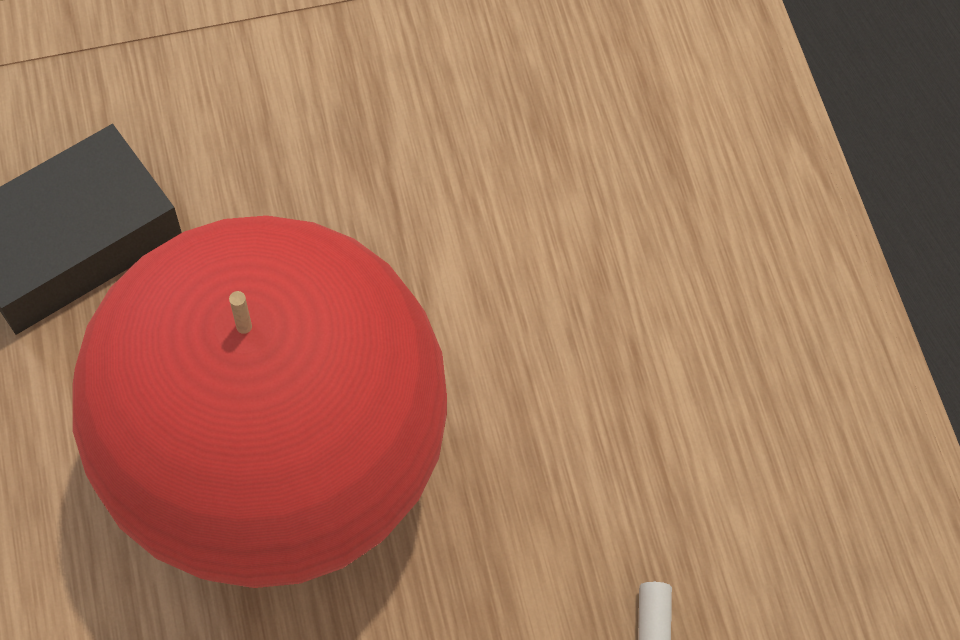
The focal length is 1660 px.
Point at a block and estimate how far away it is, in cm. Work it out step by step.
Pixel: (77, 226)
Opposite edges: (33, 168), (101, 283)
Span in pixels = √((101 - 33)² + (283 - 168)²) = 134 px
Real span ≈ 2.7 cm
Depth = focal length × real span / span in pixels = 1660 × 2.7 / 134 = 33.4 cm
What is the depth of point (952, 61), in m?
2.120
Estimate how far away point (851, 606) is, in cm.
31.0
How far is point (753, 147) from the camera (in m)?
0.353
